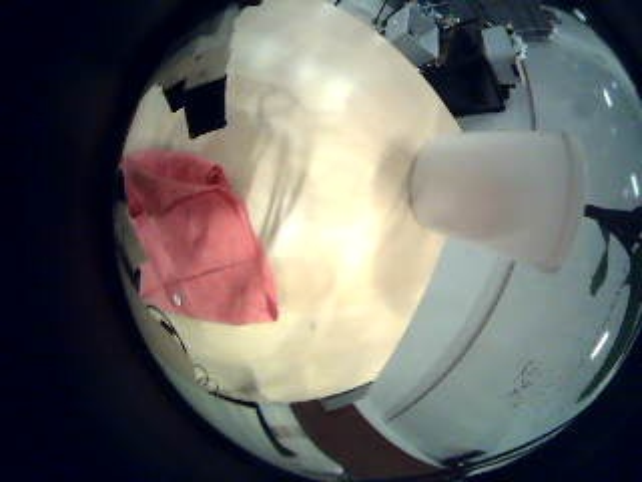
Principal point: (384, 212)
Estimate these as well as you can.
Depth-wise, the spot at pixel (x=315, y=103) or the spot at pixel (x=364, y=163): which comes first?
spot at pixel (x=315, y=103)
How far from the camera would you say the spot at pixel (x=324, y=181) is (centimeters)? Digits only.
14.2
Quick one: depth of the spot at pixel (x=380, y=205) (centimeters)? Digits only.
19.1
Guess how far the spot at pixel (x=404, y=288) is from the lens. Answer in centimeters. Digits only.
27.0
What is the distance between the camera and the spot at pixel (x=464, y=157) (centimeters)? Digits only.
15.6
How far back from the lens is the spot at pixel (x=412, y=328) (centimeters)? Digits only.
74.9
